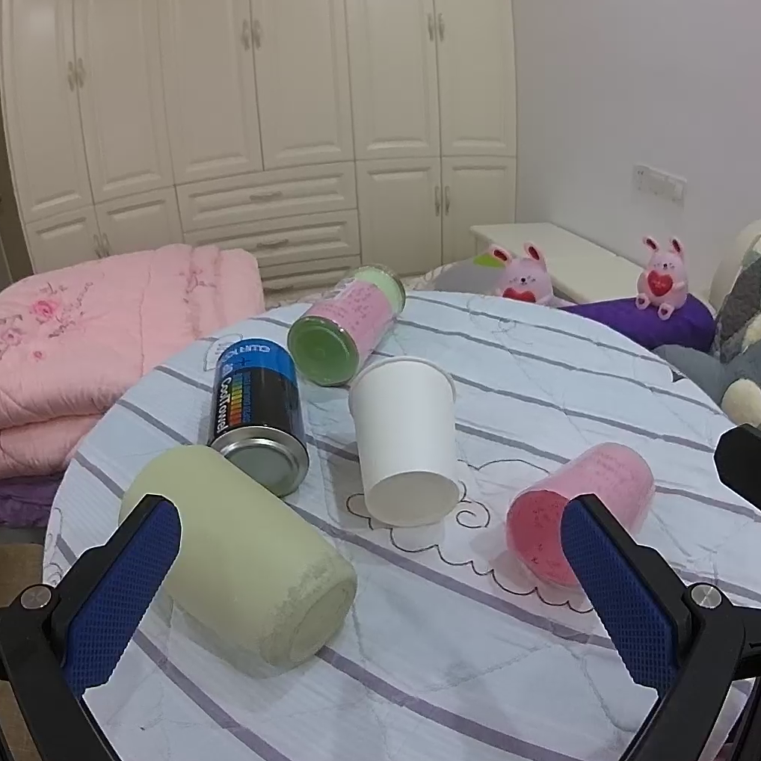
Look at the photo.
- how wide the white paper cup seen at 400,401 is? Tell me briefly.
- Somewhere near 57 mm.
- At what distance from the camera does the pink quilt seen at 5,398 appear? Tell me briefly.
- The camera is 689 mm from the pink quilt seen at 5,398.
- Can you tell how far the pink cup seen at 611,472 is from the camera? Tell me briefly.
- About 212 mm from the camera.
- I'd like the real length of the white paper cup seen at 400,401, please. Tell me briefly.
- Best guess, 106 mm.
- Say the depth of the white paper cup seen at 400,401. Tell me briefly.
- It's 273 mm away.
